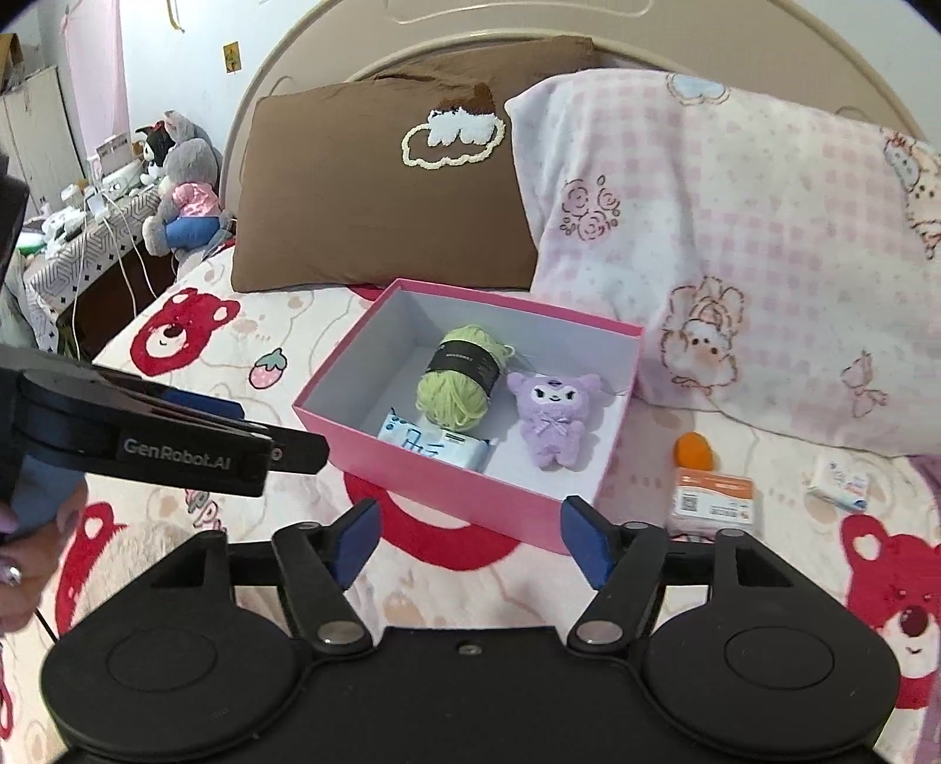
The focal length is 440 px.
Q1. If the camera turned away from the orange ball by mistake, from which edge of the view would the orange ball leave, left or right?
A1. Right

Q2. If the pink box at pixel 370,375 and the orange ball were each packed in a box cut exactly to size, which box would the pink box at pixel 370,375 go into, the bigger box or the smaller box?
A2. The bigger box

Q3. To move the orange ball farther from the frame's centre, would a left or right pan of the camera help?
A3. Left

